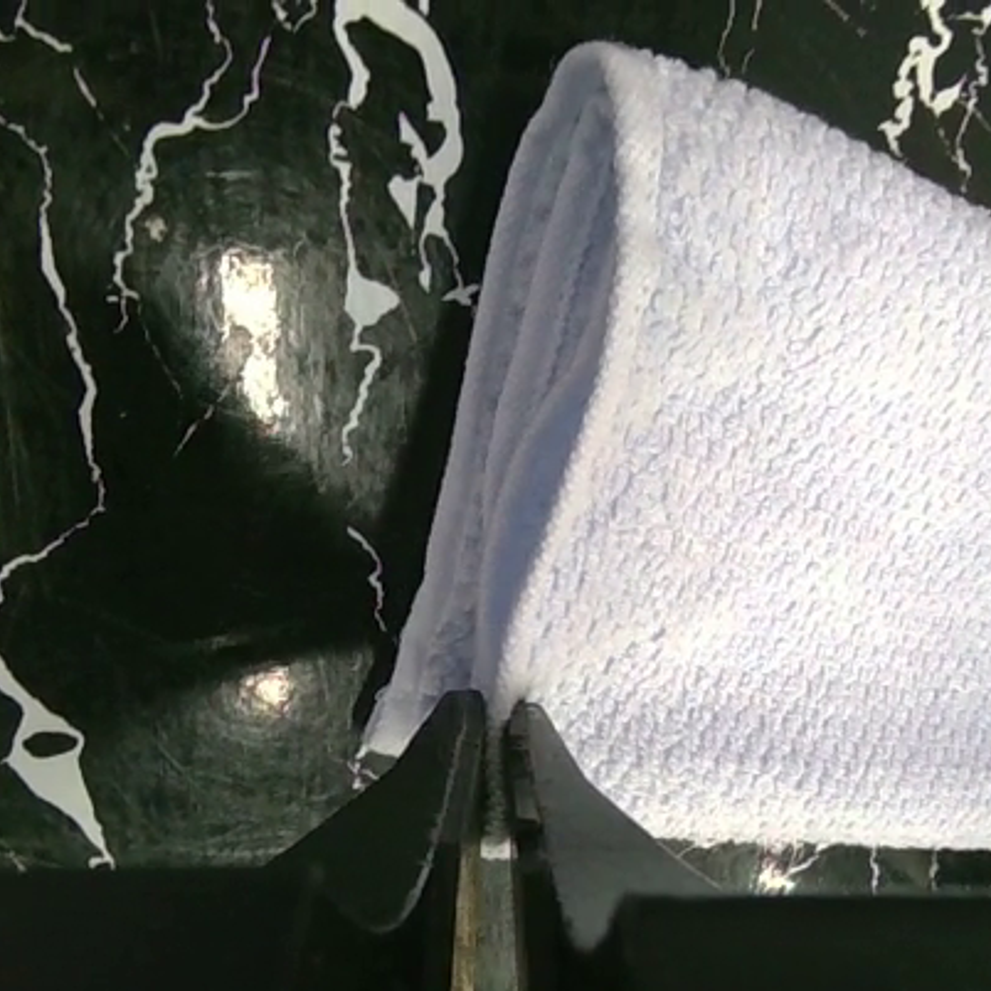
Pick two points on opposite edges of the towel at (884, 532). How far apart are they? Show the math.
True span ≈ 11.8 cm
Endpoints: (807, 839), (968, 206)
Span in the image = √((968 - 807)² + (839 - 206)²) = 653 px
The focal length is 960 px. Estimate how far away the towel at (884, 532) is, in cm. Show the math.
Depth = focal length · true span / span in the image = 960 · 11.8 / 653 = 17.3 cm
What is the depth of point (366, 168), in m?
0.13
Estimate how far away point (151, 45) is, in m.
0.12
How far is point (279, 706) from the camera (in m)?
0.16
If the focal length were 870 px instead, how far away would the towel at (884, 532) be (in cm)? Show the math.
Depth = focal length · true span / span in the image = 870 · 11.8 / 653 = 15.7 cm
